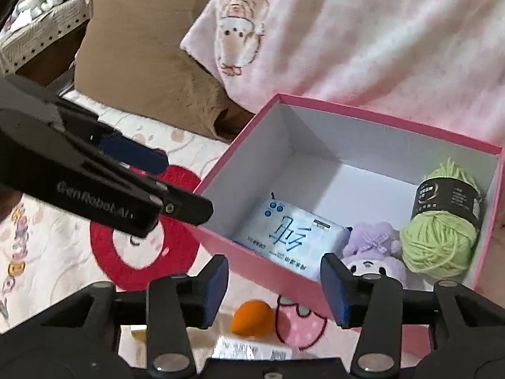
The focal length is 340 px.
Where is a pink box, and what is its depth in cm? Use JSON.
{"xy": [240, 142], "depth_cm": 39.4}
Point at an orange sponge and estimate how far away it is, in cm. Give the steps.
Position in the image: (252, 318)
Endpoints: (231, 318), (275, 321)
Apparent span = √((275 - 231)² + (321 - 318)²) = 44 px
Physical span ≈ 4.5 cm
Depth = focal length · physical span / apparent span = 340 · 4.5 / 44 = 34.8 cm
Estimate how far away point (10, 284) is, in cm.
42.6
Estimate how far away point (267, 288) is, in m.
0.380
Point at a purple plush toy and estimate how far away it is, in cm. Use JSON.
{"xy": [372, 251], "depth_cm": 34.2}
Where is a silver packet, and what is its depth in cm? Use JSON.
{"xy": [252, 351], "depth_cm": 31.0}
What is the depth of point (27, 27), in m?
1.054
